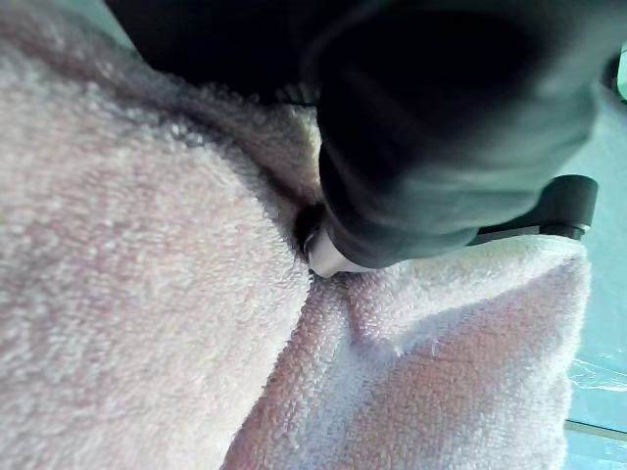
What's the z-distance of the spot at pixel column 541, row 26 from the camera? Roughly 0.042 metres from the viewpoint.
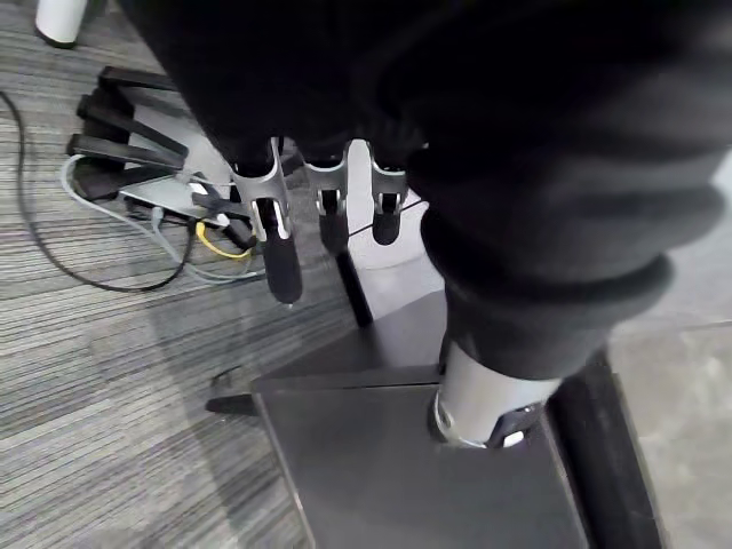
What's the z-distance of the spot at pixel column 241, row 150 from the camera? Roughly 0.089 metres from the viewpoint.
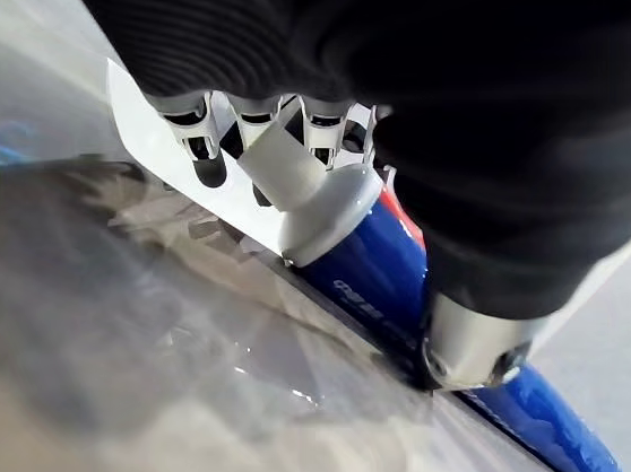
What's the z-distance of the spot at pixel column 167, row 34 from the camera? Roughly 0.062 metres from the viewpoint.
